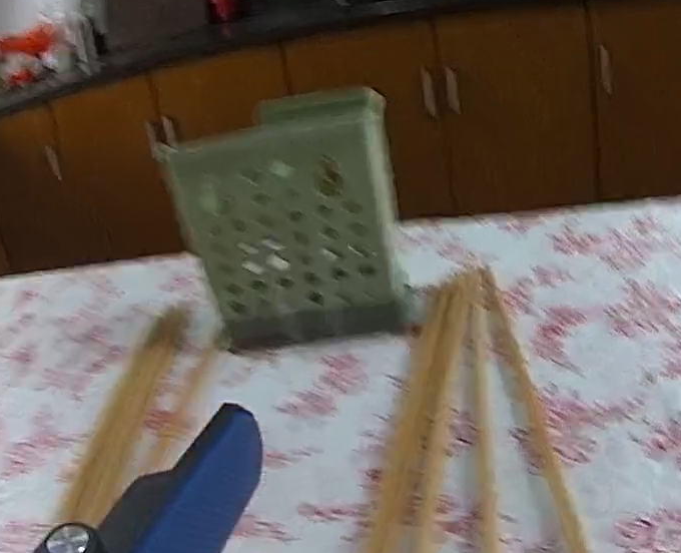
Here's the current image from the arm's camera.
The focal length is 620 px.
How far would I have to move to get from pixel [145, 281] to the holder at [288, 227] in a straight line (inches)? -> roughly 9.0 inches
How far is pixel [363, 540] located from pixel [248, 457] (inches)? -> About 6.2 inches, straight-line.
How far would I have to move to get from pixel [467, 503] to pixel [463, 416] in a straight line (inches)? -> Just about 2.3 inches.
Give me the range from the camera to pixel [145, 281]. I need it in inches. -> It's about 21.1 inches away.
